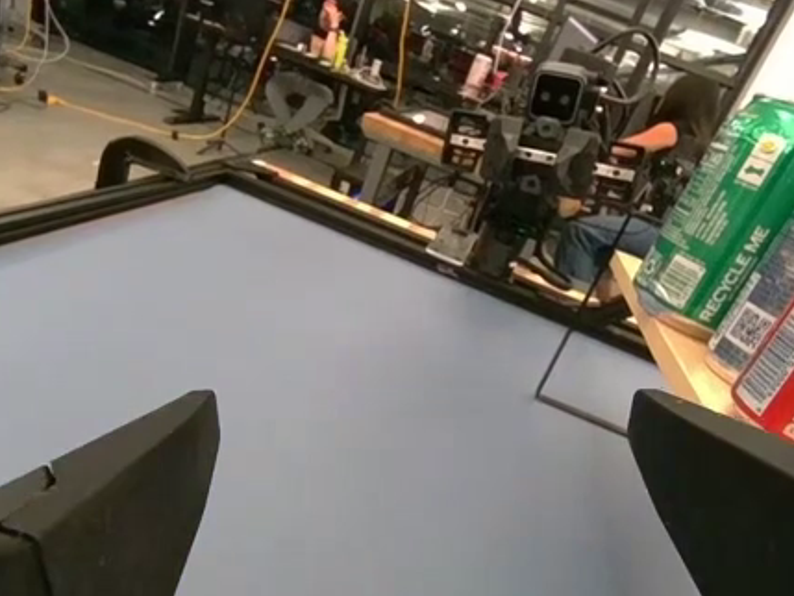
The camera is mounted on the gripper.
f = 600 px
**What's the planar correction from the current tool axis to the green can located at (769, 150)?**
Right: 0.19m, then up: 0.03m.

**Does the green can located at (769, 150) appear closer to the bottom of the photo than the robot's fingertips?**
No.

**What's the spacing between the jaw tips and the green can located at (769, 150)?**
0.29m.

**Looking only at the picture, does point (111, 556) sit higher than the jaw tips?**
No.

